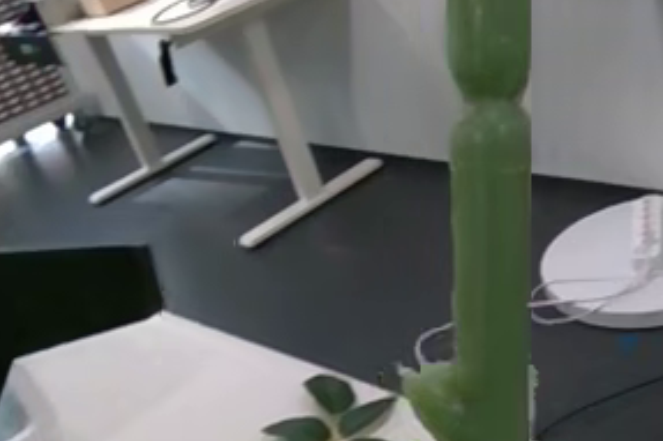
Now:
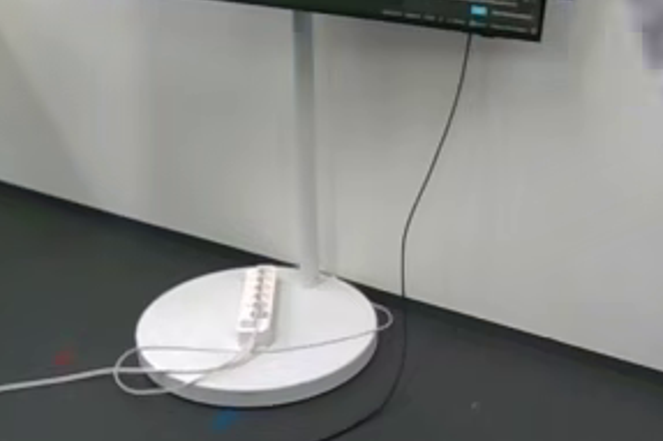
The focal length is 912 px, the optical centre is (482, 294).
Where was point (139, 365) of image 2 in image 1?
[547, 299]
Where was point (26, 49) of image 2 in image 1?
[418, 35]
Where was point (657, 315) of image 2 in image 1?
out of view
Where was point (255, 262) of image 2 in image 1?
[638, 195]
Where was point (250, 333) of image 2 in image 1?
[644, 259]
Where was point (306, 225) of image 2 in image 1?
out of view
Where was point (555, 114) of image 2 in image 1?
out of view
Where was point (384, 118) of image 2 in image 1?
out of view
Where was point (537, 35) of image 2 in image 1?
out of view
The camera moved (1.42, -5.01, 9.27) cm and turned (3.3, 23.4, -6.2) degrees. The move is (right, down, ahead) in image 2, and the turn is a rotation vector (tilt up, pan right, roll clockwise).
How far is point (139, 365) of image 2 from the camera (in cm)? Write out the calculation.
In image 1: (547, 299)
Lens distortion: small
Without the rotation = (547, 299) rotated by (-3.3, -23.4, 6.2) degrees = (159, 340)
Shift in y = 340 - 365 = -25 px
Pixels from centre = 340 - 294 = 46 px
Depth = (focal length · move down - pixels from centre · move ahead) / shift = (912 · (-5.01) - 46 · 9.27) / (-25) = (-4569.12 - 426.42) / (-25) = -4995.54 / (-25) = 199.8 cm
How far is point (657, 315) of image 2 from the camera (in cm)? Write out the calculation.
In image 1: out of view, so can't triangulate
Depth ≈ 201.9 cm
